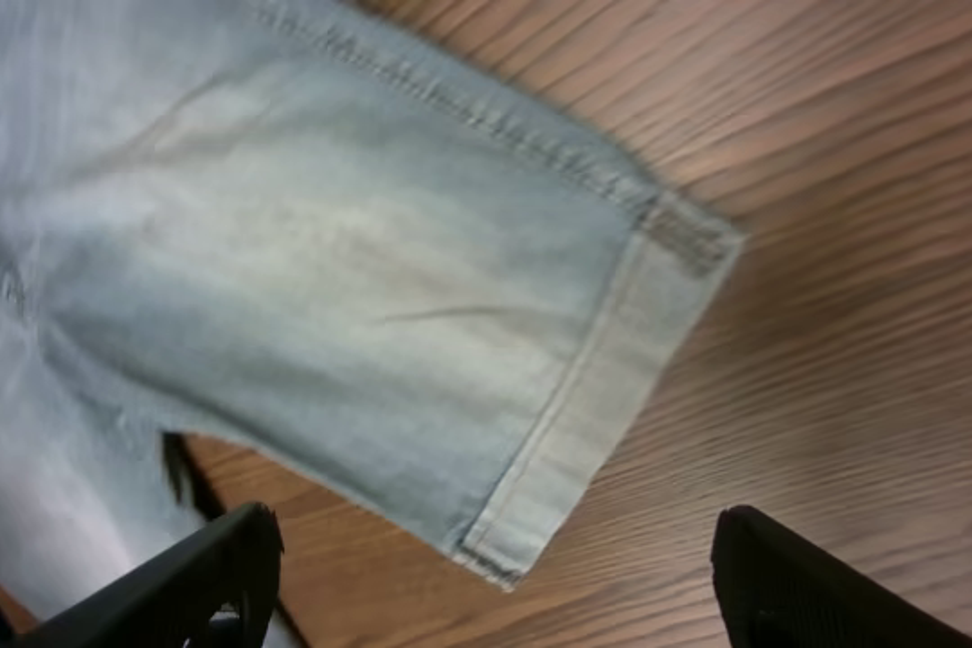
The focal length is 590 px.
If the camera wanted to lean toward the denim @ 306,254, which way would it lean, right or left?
Left

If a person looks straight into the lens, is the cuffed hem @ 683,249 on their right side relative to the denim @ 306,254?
No

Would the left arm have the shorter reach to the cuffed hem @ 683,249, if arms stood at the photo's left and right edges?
No

